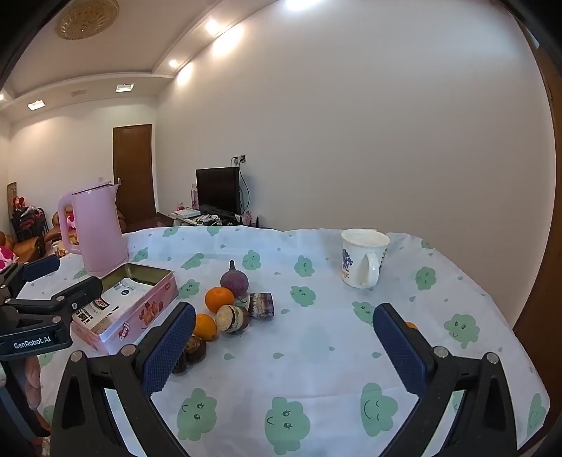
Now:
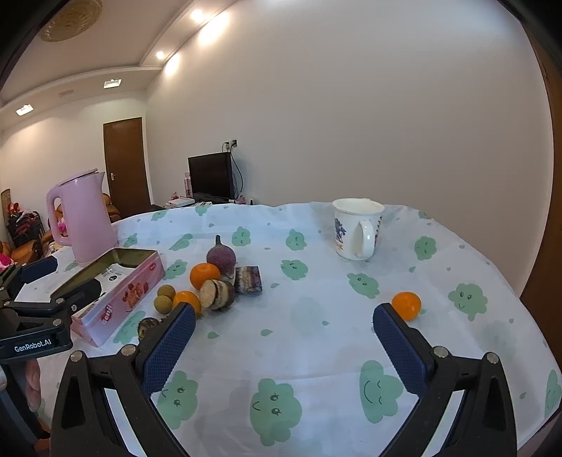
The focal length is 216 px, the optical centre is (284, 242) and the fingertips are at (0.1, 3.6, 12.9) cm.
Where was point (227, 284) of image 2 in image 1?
[242, 309]
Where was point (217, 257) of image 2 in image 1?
[231, 282]
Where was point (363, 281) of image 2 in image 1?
[366, 309]
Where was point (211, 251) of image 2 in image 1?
[225, 276]
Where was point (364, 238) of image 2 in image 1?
[370, 270]
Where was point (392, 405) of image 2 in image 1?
[388, 422]
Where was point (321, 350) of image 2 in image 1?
[327, 373]
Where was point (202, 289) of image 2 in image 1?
[219, 313]
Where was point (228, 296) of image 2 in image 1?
[243, 321]
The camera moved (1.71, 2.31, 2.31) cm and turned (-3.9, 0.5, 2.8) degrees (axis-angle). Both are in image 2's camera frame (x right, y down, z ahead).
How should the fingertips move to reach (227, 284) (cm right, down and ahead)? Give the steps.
In image 1: (242, 309)
Lens distortion: small
Without the rotation = (242, 309) rotated by (3.9, -0.5, -2.8) degrees = (244, 295)
Shift in x = 244 - 227 = 17 px
Pixels from centre = 244 - 284 = -40 px
Depth = (focal length · move right - pixels from centre · move ahead) / shift = (216 · 1.71 - (-40) · 2.31) / 17 = (369.36 - (-92.4)) / 17 = 461.76 / 17 = 27.2 cm
Right of the camera ≈ -7.4 cm
Down from the camera ≈ 5.4 cm
Offset = (right, down, depth) - fingertips = (-7.4, 5.4, 27.2) - (0.1, 3.6, 12.9) = (-7.5, 1.8, 14.3) cm
Between the fingers? no
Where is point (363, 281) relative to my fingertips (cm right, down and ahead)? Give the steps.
In image 1: (366, 309)
Lens distortion: small
Without the rotation = (366, 309) rotated by (3.9, -0.5, -2.8) degrees = (365, 289)
Shift in y = 289 - 281 = 8 px, too small to triangulate
Estimated depth ≈ 31.8 cm
Right of the camera ≈ 12.4 cm
Down from the camera ≈ 6.1 cm
Offset = (right, down, depth) - fingertips = (12.4, 6.1, 31.8) - (0.1, 3.6, 12.9) = (12.3, 2.5, 18.9) cm
Between the fingers? no
